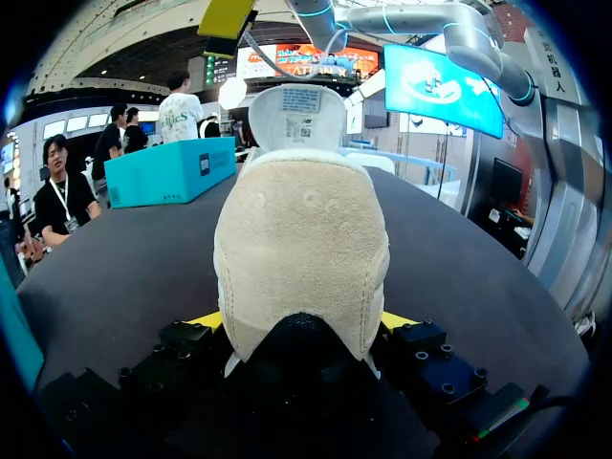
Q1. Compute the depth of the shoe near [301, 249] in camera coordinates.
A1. ~3 inches

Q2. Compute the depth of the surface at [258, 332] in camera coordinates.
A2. ~3 inches

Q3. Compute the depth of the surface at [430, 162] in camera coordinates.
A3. ~79 inches

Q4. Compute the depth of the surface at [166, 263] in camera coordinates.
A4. ~8 inches

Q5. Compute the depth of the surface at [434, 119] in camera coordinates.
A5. ~45 inches

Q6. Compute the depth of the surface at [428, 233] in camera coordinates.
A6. ~11 inches

